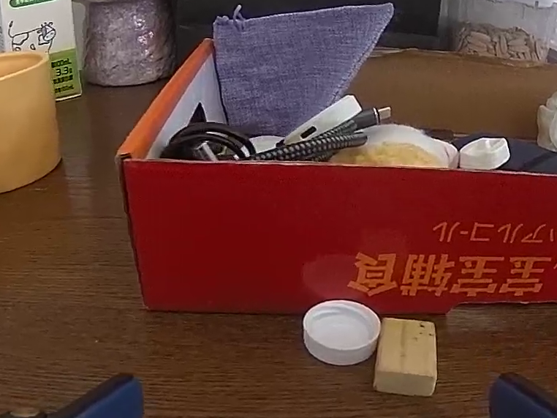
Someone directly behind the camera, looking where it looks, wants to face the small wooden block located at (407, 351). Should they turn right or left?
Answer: Right.
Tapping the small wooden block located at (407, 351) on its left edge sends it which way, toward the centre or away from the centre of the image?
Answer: Away from the centre.
